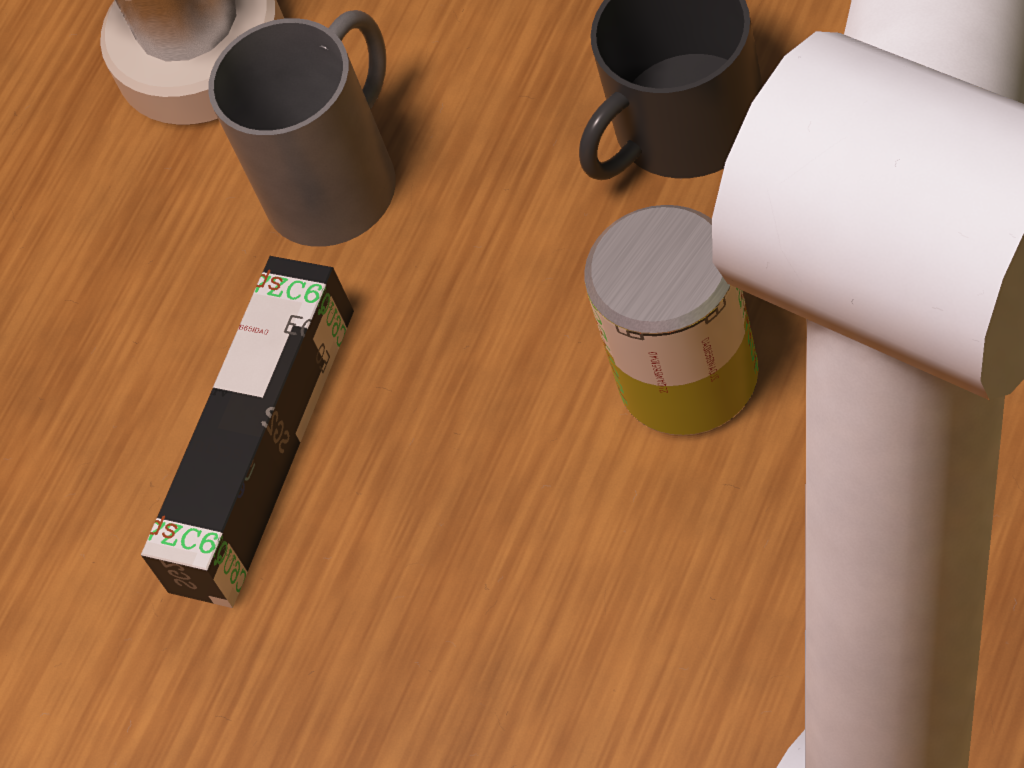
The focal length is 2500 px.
The mug near (320, 155) is how far from the can near (671, 321)? Answer in a sentence.
The vector from the can near (671, 321) to the mug near (320, 155) has a length of 0.24 meters.

Based on this photo, what's the distance between the surface at (977, 166) and the box near (249, 432)? Answer in a sentence.
Taking depth into account, the surface at (977, 166) and the box near (249, 432) are 0.66 meters apart.

From this vantage point, how far off is the surface at (977, 166)? Answer in a sentence.
The distance between the lens and the surface at (977, 166) is 0.69 meters.

Need depth of the mug near (320, 155) from the camera. Answer in a sentence.
The mug near (320, 155) sits 1.33 meters from the camera.

How distant is the surface at (798, 194) from the surface at (729, 140)? Answer in a sentence.
The estimated distance from the surface at (798, 194) to the surface at (729, 140) is 0.65 meters.

What's the camera depth reading for the can near (671, 321)? Answer in a sentence.
Looking through the camera, the can near (671, 321) is about 1.20 meters away.

